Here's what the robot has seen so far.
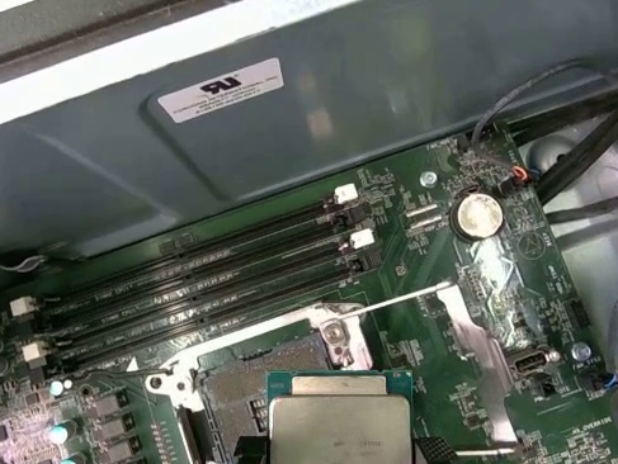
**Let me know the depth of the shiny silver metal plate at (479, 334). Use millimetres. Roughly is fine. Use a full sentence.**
The shiny silver metal plate at (479, 334) is at a depth of 221 mm.

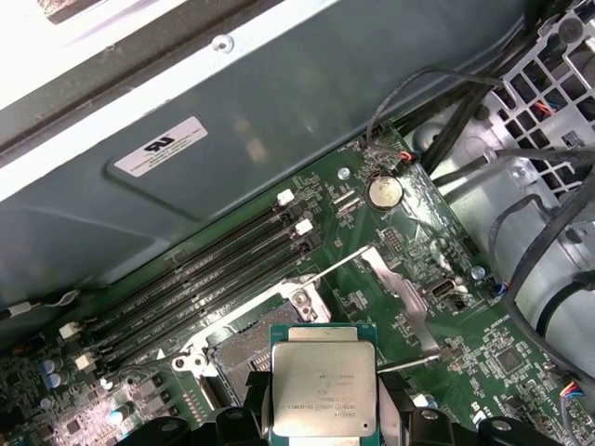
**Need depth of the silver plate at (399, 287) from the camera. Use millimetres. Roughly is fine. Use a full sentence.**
The distance from the camera to the silver plate at (399, 287) is 220 mm.

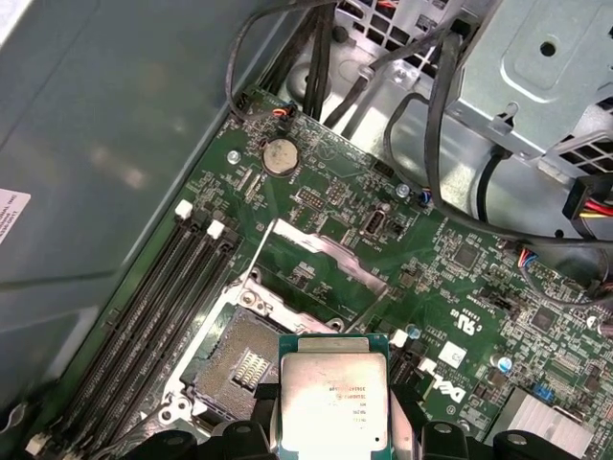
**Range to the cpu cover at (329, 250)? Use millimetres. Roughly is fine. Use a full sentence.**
The cpu cover at (329, 250) lies at roughly 219 mm from the camera.

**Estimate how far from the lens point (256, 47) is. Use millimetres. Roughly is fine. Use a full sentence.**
The z-distance from the camera to point (256, 47) is 208 mm.

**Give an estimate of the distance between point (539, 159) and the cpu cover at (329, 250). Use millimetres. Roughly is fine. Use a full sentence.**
The cpu cover at (329, 250) lies at a distance from point (539, 159) of about 148 mm.

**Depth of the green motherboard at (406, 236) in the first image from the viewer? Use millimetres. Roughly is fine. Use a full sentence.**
The green motherboard at (406, 236) in the first image lies at roughly 228 mm from the camera.

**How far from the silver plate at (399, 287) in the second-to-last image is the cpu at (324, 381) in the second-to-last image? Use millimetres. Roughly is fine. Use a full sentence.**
The direct distance between the cpu at (324, 381) in the second-to-last image and the silver plate at (399, 287) in the second-to-last image works out to 90 mm.

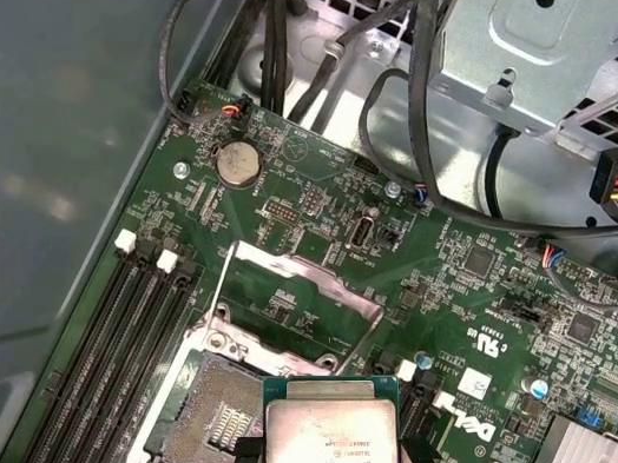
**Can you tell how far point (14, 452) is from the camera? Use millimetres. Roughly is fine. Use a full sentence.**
In camera coordinates, point (14, 452) has a depth of 206 mm.

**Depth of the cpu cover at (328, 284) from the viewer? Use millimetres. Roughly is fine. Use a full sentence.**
From the lens, the cpu cover at (328, 284) is about 218 mm away.

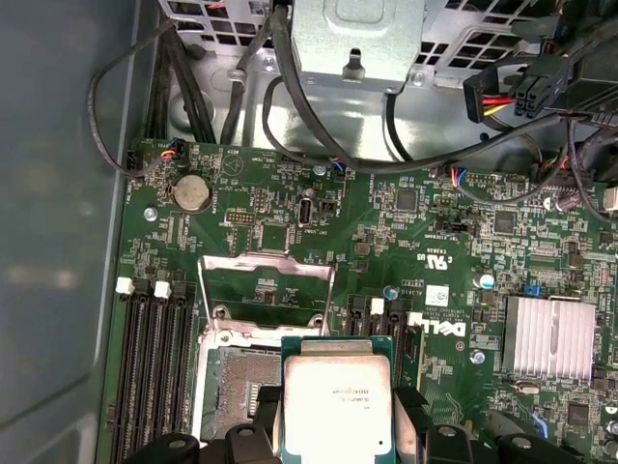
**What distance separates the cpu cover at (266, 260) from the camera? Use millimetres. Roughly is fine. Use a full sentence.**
The distance between the lens and the cpu cover at (266, 260) is 218 mm.

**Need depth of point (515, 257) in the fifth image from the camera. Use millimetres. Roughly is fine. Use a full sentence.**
The estimated depth of point (515, 257) in the fifth image from the camera is 220 mm.

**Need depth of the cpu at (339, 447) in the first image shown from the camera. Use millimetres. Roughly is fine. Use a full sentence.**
Seen from the camera, the cpu at (339, 447) in the first image shown lies at a depth of 149 mm.

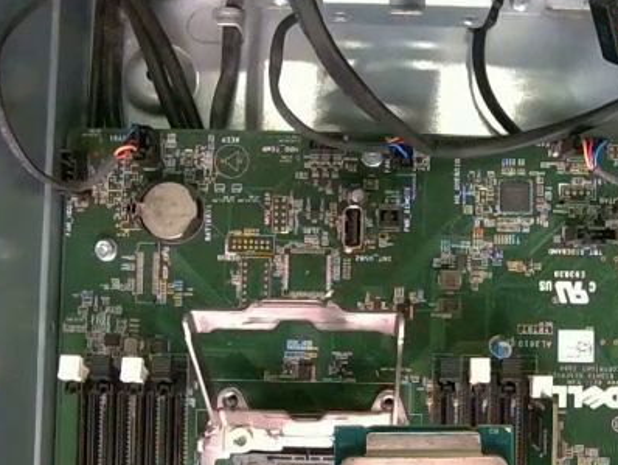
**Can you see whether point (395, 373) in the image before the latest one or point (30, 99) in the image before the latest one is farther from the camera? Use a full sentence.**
Of the two, point (395, 373) in the image before the latest one and point (30, 99) in the image before the latest one, the farther is point (395, 373) in the image before the latest one.

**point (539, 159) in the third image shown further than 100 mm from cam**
yes

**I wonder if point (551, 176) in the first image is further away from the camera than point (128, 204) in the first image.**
yes

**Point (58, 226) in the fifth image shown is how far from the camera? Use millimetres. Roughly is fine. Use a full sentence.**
From the lens, point (58, 226) in the fifth image shown is about 168 mm away.

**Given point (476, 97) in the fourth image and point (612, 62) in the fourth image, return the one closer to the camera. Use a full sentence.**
Depth-wise, of point (476, 97) in the fourth image and point (612, 62) in the fourth image, the nearer is point (476, 97) in the fourth image.

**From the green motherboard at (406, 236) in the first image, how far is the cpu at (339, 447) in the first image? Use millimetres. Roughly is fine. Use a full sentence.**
The real-world distance between the green motherboard at (406, 236) in the first image and the cpu at (339, 447) in the first image is approximately 107 mm.

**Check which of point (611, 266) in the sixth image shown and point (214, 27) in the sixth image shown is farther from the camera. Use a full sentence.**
Of point (611, 266) in the sixth image shown and point (214, 27) in the sixth image shown, the camera is farther from point (214, 27) in the sixth image shown.

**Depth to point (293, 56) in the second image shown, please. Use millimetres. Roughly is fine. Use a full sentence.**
Point (293, 56) in the second image shown is at a depth of 116 mm.

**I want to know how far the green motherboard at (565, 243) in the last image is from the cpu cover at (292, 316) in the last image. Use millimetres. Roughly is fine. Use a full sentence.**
The actual distance between the green motherboard at (565, 243) in the last image and the cpu cover at (292, 316) in the last image is close to 101 mm.

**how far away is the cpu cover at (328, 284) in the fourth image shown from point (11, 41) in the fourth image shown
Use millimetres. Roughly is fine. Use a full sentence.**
The estimated distance from the cpu cover at (328, 284) in the fourth image shown to point (11, 41) in the fourth image shown is 150 mm.

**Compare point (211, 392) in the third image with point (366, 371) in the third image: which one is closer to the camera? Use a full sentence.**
When point (211, 392) in the third image and point (366, 371) in the third image are compared by distance to the camera, the closer is point (366, 371) in the third image.

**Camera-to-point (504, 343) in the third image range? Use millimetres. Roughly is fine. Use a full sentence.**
The camera sees point (504, 343) in the third image at a depth of 219 mm.

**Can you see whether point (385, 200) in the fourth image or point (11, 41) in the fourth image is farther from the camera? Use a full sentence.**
When point (385, 200) in the fourth image and point (11, 41) in the fourth image are compared by camera distance, the farther is point (385, 200) in the fourth image.

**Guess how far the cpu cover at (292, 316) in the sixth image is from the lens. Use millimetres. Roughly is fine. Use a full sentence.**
Relative to the camera, the cpu cover at (292, 316) in the sixth image sits at a depth of 218 mm.

